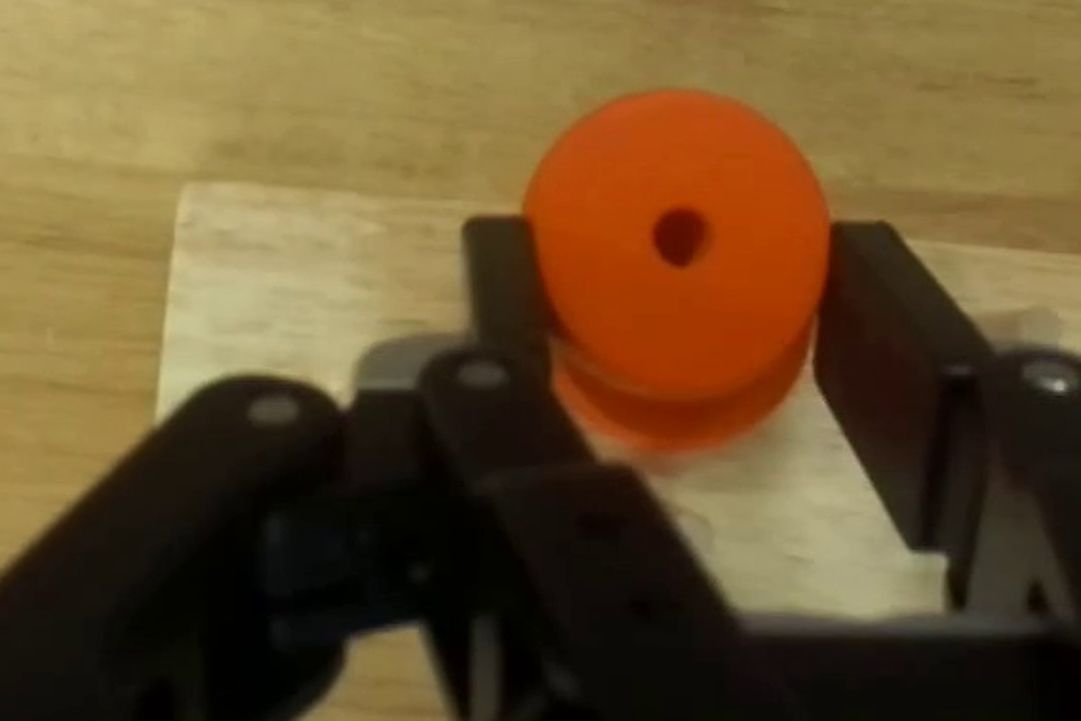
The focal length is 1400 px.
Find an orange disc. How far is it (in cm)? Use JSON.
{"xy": [676, 196], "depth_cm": 16.2}
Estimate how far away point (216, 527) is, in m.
0.103
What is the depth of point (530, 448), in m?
0.114
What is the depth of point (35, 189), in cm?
19.9
